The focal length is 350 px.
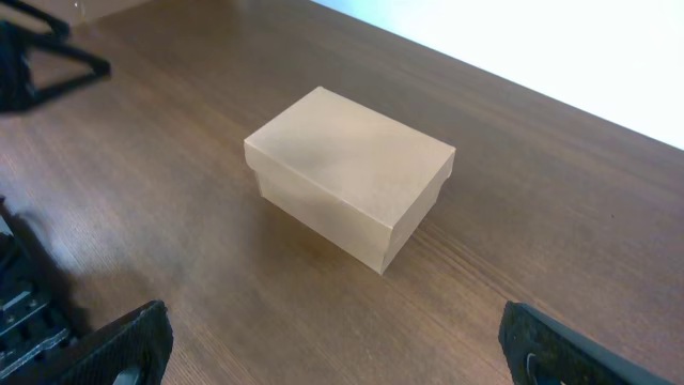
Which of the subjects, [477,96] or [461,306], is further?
[477,96]

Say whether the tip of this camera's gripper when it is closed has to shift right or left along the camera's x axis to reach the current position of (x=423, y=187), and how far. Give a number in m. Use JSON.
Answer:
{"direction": "right", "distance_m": 0.086}

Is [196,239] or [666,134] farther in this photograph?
[666,134]

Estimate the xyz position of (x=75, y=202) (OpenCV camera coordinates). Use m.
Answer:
(-0.354, 0.015, 0.461)

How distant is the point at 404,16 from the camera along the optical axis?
2.425 ft

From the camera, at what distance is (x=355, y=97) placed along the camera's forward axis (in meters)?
0.617

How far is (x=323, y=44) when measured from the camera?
0.737 m

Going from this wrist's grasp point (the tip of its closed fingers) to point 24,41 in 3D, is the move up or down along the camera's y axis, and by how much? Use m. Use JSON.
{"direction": "up", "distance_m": 0.142}

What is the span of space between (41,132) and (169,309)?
41.4 cm

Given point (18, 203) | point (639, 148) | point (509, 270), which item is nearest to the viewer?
point (509, 270)

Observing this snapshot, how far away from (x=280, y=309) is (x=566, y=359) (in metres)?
0.335

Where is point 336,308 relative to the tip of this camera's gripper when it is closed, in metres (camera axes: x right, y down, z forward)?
(-0.003, 0.091, 0.279)

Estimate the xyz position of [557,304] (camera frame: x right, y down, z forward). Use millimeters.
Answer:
(240, 124, 378)

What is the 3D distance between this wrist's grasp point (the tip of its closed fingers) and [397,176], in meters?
0.274

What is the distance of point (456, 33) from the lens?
0.685 meters

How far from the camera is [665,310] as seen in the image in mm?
373

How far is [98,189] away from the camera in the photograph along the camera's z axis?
47.7 centimetres

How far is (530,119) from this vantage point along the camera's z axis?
0.582 metres

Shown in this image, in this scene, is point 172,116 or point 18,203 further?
point 172,116

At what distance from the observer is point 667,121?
1.758 ft

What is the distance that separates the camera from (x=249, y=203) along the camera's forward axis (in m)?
0.463

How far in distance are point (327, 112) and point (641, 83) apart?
0.501 m

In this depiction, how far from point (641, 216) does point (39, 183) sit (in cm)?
82.5

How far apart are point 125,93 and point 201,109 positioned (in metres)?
0.157

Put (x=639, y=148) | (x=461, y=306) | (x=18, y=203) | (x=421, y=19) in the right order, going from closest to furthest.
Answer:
(x=461, y=306) → (x=18, y=203) → (x=639, y=148) → (x=421, y=19)

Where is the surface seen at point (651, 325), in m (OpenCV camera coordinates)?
(0.330, 0.142, 0.363)

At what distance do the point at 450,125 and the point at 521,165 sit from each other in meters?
0.125
